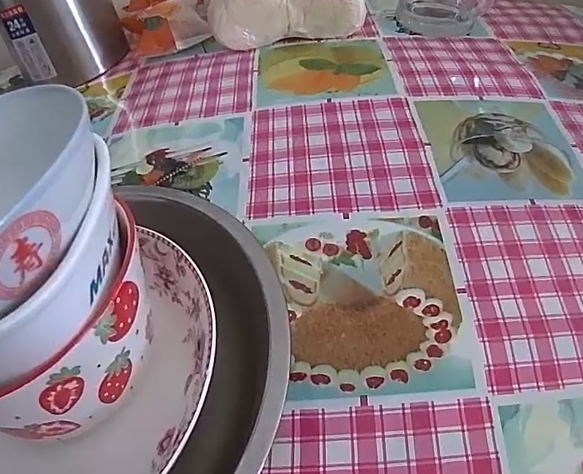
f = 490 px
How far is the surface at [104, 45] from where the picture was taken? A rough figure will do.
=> 0.49m
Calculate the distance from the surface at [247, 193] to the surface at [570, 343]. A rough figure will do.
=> 0.22m
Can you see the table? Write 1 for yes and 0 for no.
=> 1
